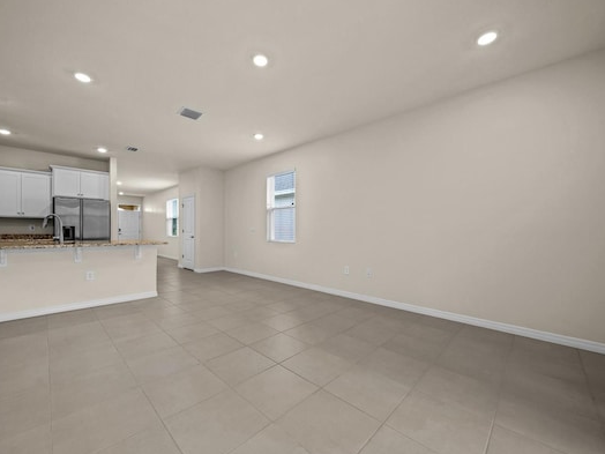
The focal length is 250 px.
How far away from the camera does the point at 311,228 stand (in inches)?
188

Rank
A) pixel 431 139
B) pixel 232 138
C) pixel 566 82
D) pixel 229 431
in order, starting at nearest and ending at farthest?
pixel 229 431
pixel 566 82
pixel 431 139
pixel 232 138

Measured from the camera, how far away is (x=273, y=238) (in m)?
5.59

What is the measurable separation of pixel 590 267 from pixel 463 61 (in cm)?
231

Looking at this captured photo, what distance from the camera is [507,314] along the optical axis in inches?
111

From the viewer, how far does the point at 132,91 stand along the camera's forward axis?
3003mm

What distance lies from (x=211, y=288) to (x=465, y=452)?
428 centimetres

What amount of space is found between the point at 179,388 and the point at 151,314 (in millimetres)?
1846

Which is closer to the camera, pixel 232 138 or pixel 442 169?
pixel 442 169

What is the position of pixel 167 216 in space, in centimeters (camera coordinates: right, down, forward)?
(-517, -37, 941)

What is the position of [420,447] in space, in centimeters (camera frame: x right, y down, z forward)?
(60, 113, 129)

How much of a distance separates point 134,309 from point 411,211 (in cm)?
407

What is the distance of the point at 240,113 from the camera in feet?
11.9

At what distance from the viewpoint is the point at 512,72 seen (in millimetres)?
2775

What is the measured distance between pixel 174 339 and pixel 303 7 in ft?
10.2

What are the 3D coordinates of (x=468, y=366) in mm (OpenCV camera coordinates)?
(1357, 1160, 2109)

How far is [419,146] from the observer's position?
3487 mm

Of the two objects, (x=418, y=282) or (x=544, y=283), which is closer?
(x=544, y=283)

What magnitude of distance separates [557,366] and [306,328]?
2172mm

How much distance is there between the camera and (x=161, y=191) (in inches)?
388

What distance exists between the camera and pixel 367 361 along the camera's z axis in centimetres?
215

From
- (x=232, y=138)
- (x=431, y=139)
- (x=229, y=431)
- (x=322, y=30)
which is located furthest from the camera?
(x=232, y=138)
